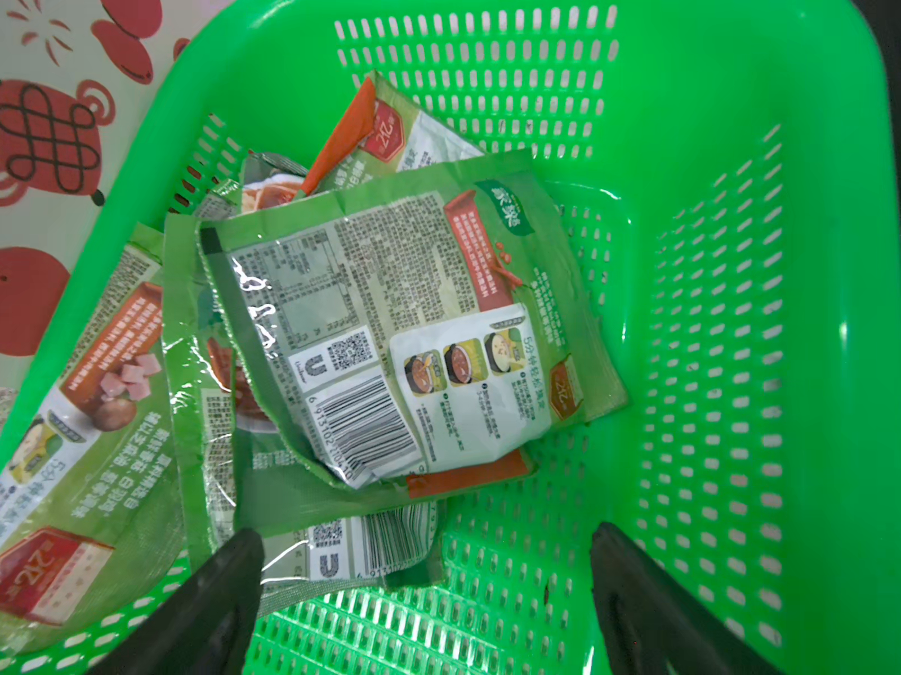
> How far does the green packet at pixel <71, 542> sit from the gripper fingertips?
125 mm in a straight line.
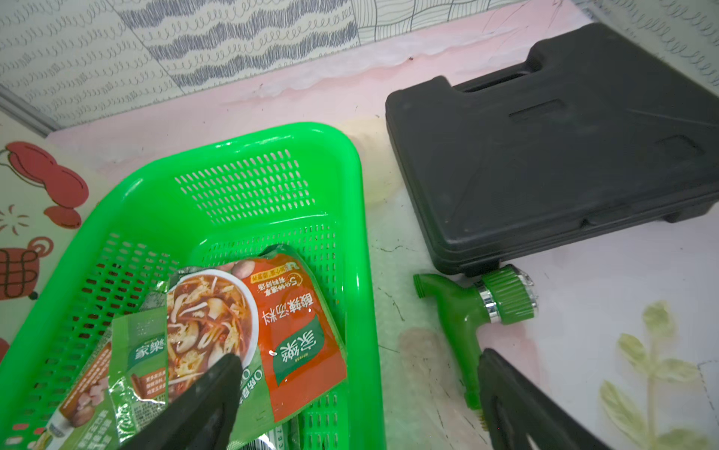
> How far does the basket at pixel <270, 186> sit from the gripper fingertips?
218 mm in a straight line.
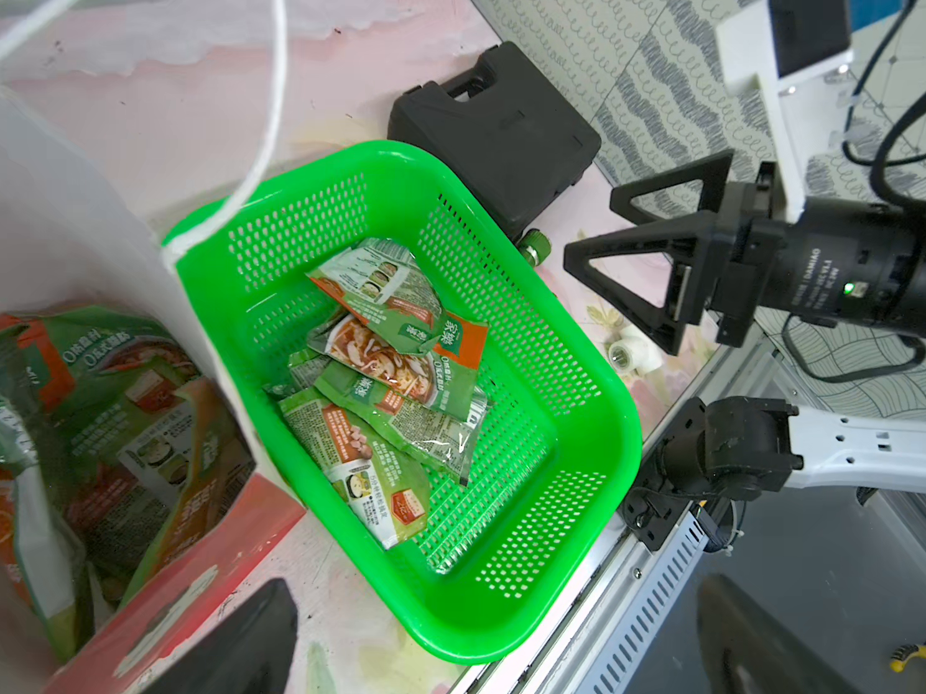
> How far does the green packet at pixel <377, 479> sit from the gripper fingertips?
239 mm in a straight line.
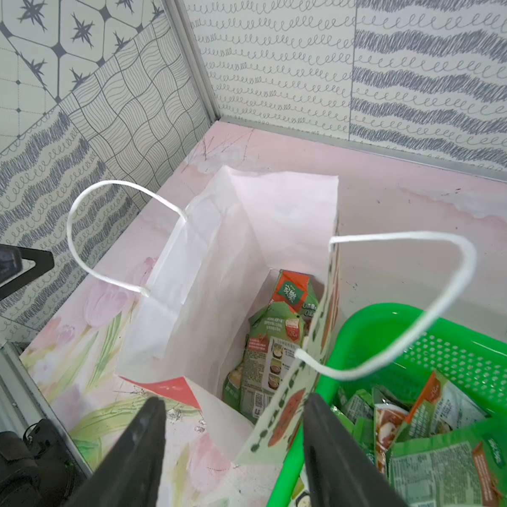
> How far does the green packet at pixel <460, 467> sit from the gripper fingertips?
306 mm in a straight line.
